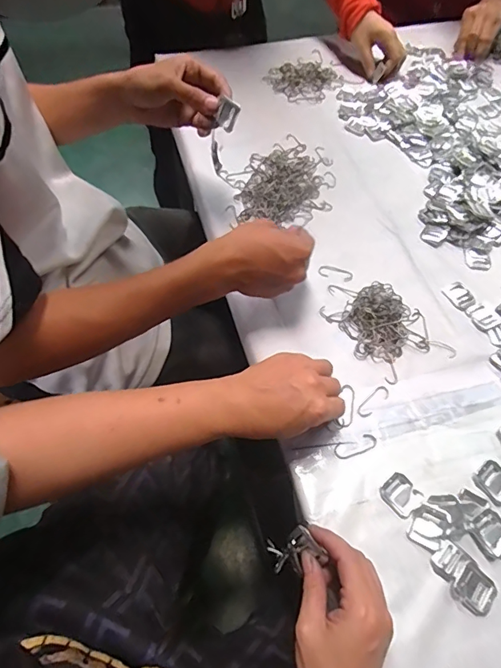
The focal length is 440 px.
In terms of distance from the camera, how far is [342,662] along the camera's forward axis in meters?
0.299

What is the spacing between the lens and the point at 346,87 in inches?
31.40

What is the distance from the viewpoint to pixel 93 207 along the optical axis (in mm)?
537

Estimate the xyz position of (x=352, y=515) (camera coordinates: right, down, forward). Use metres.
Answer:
(0.094, 0.167, 0.409)

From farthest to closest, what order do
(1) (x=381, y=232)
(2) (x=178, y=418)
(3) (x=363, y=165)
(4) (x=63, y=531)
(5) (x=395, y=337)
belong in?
(3) (x=363, y=165) → (1) (x=381, y=232) → (5) (x=395, y=337) → (4) (x=63, y=531) → (2) (x=178, y=418)

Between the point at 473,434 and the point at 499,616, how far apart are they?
0.516 ft

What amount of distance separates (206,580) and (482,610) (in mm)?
768

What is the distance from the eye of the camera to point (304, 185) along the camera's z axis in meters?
0.643

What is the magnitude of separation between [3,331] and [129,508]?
0.241 m

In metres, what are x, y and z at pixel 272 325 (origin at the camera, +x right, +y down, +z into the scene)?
(0.026, -0.010, 0.516)

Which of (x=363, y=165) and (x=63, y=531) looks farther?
(x=363, y=165)

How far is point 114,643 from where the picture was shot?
381mm

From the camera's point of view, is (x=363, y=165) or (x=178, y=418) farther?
(x=363, y=165)

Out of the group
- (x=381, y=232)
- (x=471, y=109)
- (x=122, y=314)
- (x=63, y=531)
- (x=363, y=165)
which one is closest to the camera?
(x=122, y=314)

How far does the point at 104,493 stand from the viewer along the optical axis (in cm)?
46.6

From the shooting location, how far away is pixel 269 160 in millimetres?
672

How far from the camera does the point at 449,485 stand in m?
0.420

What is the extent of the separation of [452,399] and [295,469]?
7.31 inches

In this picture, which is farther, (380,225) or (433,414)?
(380,225)

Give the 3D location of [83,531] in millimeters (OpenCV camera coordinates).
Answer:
(-164, 194, 435)

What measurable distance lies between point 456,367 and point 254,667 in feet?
1.228

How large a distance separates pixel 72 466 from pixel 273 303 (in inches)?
11.28

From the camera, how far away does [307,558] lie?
367 mm
